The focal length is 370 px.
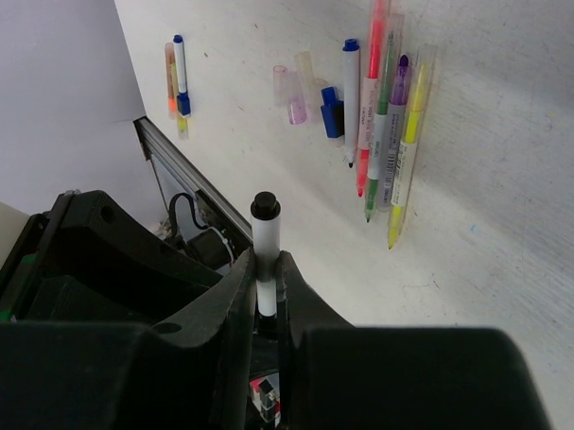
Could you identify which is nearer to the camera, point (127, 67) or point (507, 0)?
point (507, 0)

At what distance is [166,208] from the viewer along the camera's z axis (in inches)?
35.33

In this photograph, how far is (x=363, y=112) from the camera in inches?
9.09

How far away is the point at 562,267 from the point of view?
18.6cm

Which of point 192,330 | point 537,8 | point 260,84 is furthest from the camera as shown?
point 260,84

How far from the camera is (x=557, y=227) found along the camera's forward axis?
0.178 m

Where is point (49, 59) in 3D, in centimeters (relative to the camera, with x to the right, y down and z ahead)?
(-35.8, -23.5, 54.9)

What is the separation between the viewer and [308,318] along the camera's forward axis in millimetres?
83

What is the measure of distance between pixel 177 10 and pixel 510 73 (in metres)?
0.341

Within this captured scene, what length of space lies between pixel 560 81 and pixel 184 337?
0.565 ft

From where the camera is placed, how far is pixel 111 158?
72.2 centimetres

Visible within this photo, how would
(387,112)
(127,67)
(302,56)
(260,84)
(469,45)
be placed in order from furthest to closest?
(127,67)
(260,84)
(302,56)
(387,112)
(469,45)

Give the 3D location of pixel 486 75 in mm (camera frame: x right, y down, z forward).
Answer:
(92, -65, 171)

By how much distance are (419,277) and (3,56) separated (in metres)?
0.611

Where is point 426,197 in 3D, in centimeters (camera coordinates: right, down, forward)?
(8.8, -1.1, 23.5)

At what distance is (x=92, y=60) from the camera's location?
0.589 m

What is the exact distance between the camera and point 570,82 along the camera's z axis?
0.483ft

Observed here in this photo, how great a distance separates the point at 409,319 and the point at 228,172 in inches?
11.15

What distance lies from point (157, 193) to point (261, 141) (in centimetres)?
55.9

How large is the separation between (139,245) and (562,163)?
0.622 feet

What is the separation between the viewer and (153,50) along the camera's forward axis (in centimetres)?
48.8

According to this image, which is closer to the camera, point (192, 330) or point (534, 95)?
point (192, 330)

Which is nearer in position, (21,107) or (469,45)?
(469,45)
